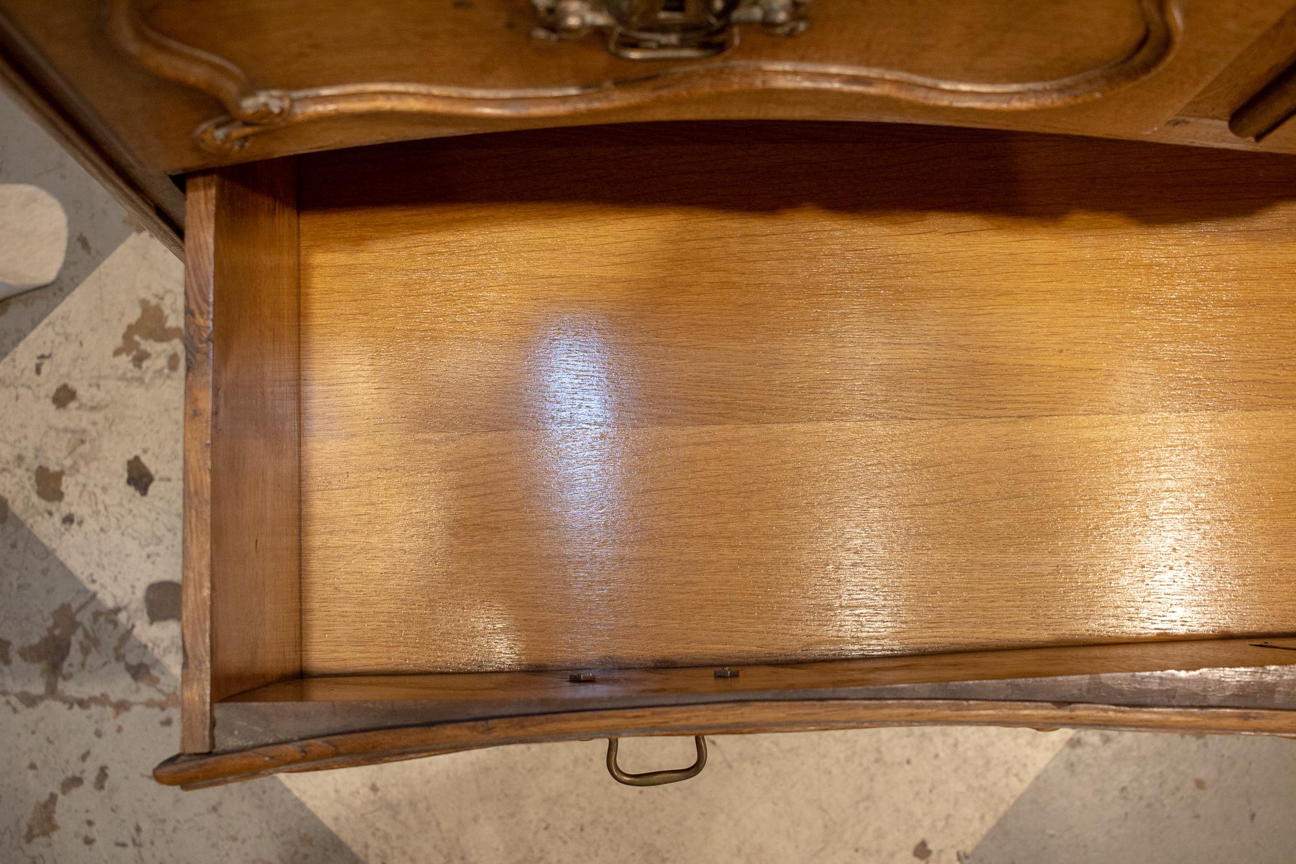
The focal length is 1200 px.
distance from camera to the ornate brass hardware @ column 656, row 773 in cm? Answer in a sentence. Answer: The distance from the camera to the ornate brass hardware @ column 656, row 773 is 80.5 cm.
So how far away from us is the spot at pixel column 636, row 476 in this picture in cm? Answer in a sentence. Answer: The picture puts the spot at pixel column 636, row 476 at a depth of 73.4 cm.
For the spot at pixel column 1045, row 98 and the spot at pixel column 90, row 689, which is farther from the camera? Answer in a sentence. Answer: Of the spot at pixel column 1045, row 98 and the spot at pixel column 90, row 689, the more distant from the viewpoint is the spot at pixel column 90, row 689.
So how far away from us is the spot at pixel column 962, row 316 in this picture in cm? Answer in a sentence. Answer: The spot at pixel column 962, row 316 is at a depth of 74.4 cm.
